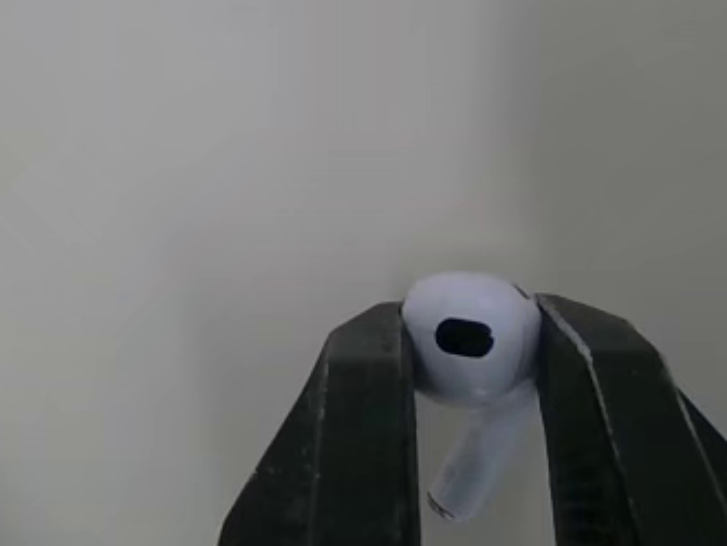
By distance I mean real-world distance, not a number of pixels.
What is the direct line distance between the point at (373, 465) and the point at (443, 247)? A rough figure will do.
4 cm
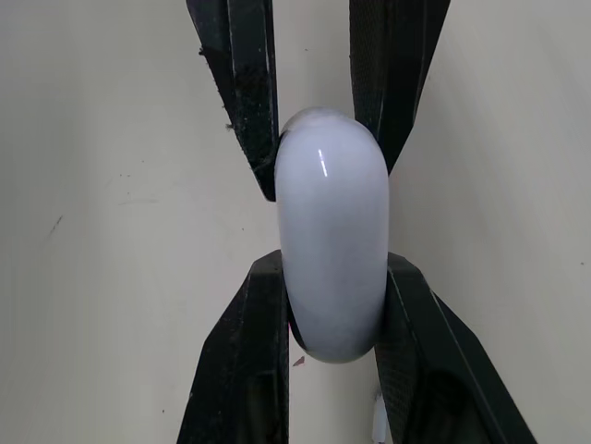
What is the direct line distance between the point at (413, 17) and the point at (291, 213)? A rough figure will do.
5 cm
